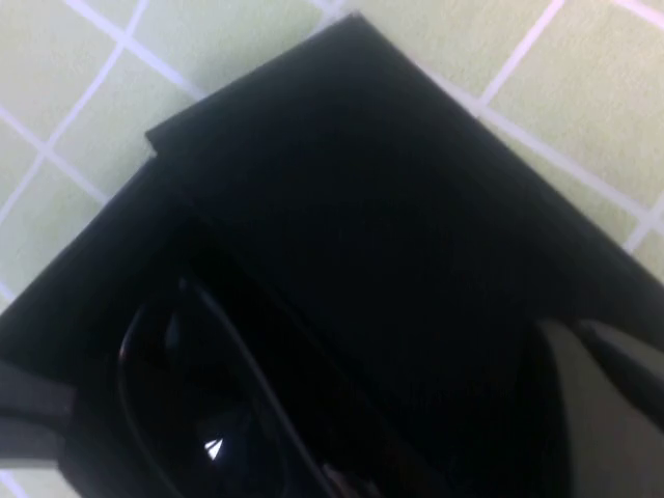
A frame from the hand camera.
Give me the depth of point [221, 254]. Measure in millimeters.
156
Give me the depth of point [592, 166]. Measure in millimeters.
165
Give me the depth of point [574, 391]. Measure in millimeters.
82
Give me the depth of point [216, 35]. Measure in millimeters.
201
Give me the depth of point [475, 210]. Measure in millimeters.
153
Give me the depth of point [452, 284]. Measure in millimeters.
148
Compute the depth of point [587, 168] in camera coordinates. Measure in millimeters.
166
